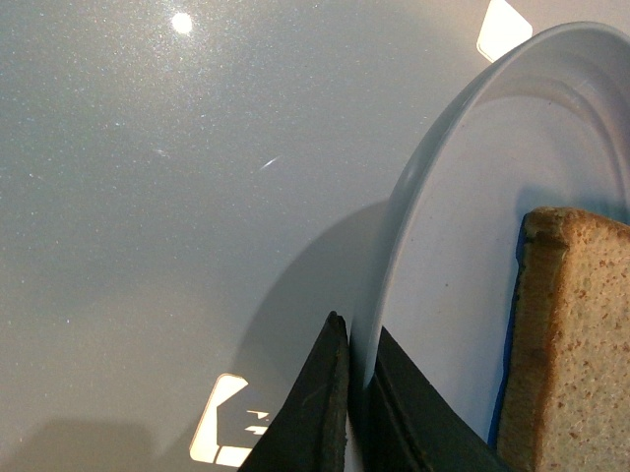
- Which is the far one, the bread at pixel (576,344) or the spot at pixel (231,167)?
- Seen from the camera, of the bread at pixel (576,344) and the spot at pixel (231,167) the further one is the spot at pixel (231,167).
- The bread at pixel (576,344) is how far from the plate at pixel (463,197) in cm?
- As the crow flies, the plate at pixel (463,197) to the bread at pixel (576,344) is 6.2 cm.
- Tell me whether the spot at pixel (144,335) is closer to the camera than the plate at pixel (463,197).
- no
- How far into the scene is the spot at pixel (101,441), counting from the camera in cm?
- Looking through the camera, the spot at pixel (101,441) is about 13.9 cm away.
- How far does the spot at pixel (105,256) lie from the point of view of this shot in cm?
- From the lens, the spot at pixel (105,256) is about 14.0 cm away.
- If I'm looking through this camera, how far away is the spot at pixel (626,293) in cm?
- Along the camera's viewing axis, the spot at pixel (626,293) is 14.2 cm out.
